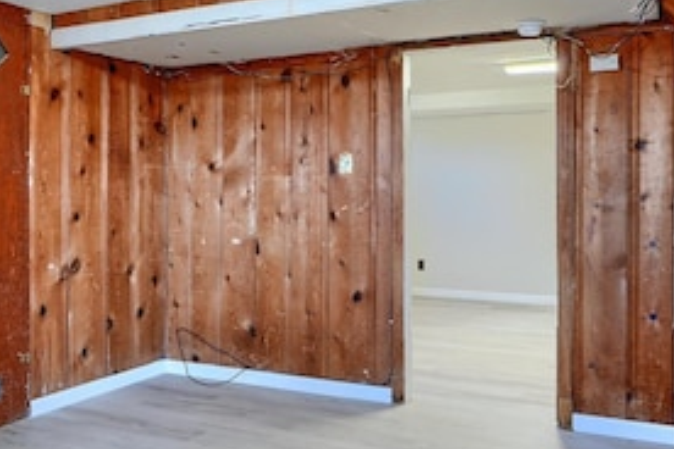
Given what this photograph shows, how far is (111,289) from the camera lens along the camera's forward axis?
4.22 metres

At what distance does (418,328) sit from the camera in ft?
20.5

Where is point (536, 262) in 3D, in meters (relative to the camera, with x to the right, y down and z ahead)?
(2.14, 0.40, 7.60)

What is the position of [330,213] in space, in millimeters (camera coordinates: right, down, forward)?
(-45, -71, 4248)

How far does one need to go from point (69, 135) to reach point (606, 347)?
3.13m

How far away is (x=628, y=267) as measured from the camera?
11.7 ft

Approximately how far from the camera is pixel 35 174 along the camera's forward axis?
12.0 ft

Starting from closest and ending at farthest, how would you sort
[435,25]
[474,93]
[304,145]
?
[435,25], [304,145], [474,93]

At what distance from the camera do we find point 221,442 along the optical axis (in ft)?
10.9

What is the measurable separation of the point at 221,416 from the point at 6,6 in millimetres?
2422

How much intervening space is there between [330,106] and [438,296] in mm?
4339

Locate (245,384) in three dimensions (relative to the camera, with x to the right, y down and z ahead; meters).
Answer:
(-0.59, 1.01, 4.39)

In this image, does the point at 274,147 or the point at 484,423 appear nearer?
the point at 484,423

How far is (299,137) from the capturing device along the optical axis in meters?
4.30

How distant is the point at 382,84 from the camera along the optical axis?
408cm

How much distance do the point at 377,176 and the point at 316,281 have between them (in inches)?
29.8

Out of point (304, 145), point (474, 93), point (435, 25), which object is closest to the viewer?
point (435, 25)

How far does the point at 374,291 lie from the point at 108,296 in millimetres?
1629

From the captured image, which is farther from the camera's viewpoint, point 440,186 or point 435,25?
point 440,186

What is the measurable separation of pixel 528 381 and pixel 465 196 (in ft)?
12.6

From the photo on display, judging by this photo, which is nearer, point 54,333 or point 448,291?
point 54,333

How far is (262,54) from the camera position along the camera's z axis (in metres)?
4.11

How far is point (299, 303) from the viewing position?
4.33 meters
